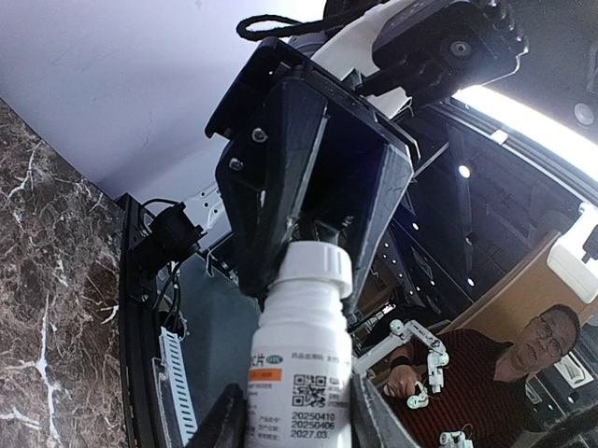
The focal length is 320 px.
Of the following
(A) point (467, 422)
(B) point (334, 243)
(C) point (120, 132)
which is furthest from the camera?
(A) point (467, 422)

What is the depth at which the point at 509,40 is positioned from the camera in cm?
7.7

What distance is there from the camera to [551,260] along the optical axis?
388mm

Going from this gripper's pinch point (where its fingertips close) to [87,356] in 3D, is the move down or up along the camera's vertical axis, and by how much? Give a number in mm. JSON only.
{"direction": "down", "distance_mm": 103}

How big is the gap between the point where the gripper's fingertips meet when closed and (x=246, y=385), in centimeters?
57.2

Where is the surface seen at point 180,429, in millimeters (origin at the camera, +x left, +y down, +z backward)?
(149, 275, -354)

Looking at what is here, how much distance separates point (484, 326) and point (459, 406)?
165.4cm

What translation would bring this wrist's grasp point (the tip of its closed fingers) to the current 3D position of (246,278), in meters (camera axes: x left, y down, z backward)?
(0.018, -0.036, -0.015)

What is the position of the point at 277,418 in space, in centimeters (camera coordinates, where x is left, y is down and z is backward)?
(0.4, 5.1, -7.4)

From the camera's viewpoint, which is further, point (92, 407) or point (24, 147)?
point (24, 147)

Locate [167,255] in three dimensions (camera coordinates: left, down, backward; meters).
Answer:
(0.209, 0.050, -0.514)

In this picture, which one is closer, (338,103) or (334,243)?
(338,103)

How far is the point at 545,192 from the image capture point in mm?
2478

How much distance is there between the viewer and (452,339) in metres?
0.963

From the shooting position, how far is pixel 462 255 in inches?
186.38

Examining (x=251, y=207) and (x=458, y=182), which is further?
(x=458, y=182)

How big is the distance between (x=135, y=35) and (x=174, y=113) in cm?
18.9

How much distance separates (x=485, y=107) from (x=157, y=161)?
738 mm

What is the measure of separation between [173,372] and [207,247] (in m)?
0.465

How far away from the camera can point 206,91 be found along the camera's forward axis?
0.617 metres

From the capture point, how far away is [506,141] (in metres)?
0.540

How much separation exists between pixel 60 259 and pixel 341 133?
421 millimetres

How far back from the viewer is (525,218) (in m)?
2.966

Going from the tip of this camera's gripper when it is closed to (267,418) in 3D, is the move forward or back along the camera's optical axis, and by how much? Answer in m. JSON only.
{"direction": "back", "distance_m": 0.017}

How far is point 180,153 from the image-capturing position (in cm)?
67.9

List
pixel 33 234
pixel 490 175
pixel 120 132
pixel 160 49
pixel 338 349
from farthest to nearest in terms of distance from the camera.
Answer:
pixel 490 175 → pixel 120 132 → pixel 160 49 → pixel 33 234 → pixel 338 349

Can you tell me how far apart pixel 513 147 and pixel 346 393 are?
25.73 inches
